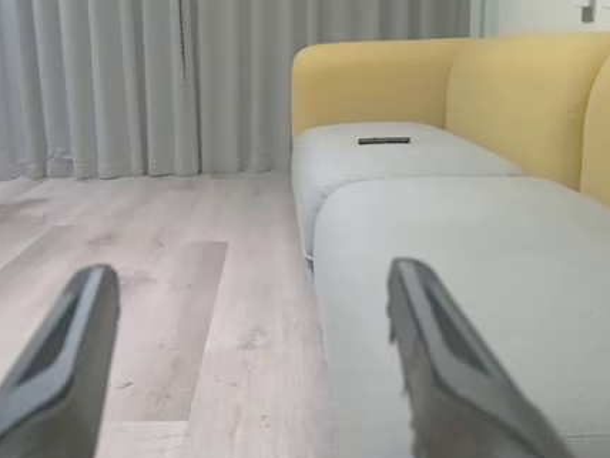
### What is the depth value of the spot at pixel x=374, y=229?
1.2 m.

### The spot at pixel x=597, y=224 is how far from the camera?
1.2 m.

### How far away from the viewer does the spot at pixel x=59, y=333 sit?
0.1 m.

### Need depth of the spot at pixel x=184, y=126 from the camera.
3.7 m.

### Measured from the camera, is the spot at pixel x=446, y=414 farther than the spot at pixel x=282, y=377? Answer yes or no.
No.

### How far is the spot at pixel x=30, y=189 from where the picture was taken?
3.4 m.

